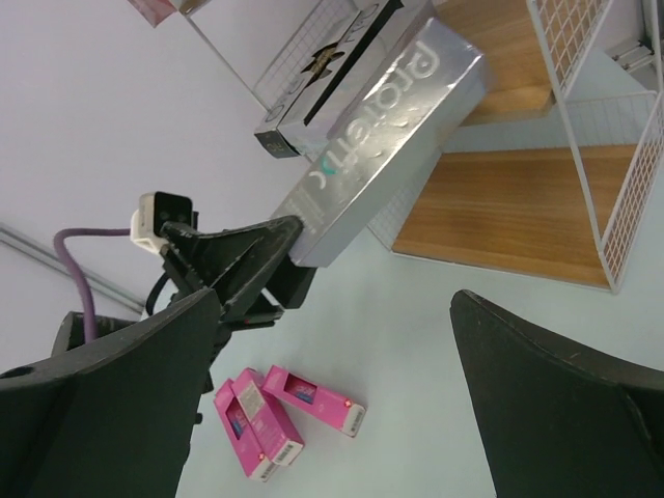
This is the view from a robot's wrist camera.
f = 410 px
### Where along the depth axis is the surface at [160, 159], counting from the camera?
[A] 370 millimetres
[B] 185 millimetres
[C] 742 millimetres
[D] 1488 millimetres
[C] 742 millimetres

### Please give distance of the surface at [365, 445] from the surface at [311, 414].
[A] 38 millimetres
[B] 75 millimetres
[B] 75 millimetres

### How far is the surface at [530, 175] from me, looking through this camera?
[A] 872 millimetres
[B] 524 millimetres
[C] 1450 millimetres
[B] 524 millimetres

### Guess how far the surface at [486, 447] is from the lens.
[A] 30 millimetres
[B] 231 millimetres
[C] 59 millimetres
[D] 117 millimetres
[D] 117 millimetres

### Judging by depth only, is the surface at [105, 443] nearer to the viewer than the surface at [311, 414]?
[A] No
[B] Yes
[B] Yes

